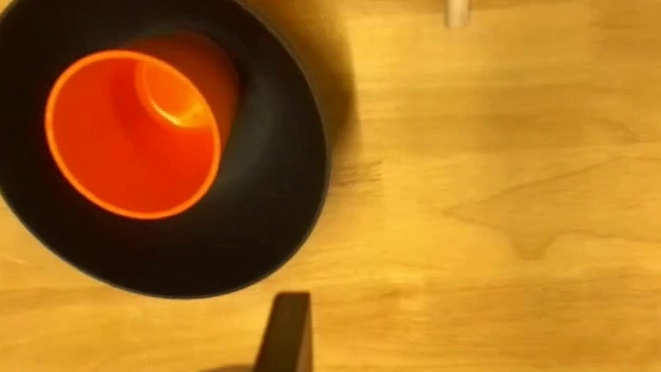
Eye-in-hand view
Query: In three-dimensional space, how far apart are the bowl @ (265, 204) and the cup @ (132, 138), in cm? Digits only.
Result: 7.8
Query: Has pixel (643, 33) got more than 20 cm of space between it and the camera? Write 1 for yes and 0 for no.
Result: 1
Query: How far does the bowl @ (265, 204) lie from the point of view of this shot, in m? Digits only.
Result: 0.424
